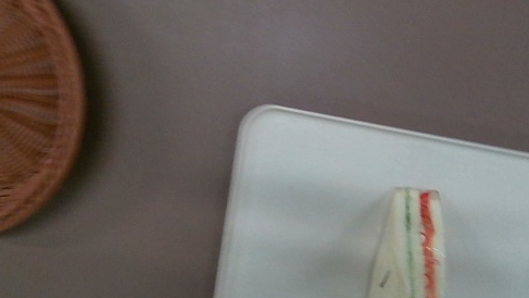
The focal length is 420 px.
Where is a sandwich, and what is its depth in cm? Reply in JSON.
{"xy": [407, 253], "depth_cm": 47.1}
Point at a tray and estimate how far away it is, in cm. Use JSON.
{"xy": [291, 233], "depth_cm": 46.5}
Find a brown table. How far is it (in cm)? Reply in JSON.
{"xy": [344, 5], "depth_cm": 42.8}
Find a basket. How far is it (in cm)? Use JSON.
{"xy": [14, 103], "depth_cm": 42.8}
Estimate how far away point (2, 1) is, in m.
0.409
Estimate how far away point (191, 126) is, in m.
0.446
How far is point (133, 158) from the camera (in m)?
0.451
